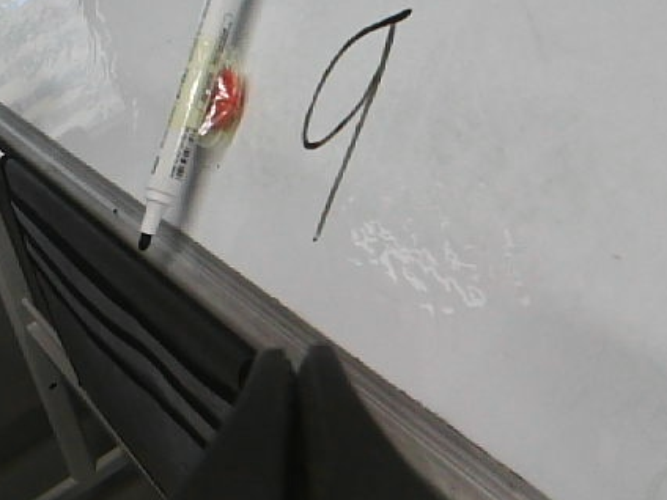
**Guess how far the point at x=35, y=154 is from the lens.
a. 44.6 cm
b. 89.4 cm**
a. 44.6 cm

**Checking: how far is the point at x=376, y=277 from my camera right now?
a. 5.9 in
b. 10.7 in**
b. 10.7 in

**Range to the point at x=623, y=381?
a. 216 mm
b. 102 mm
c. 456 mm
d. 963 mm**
a. 216 mm

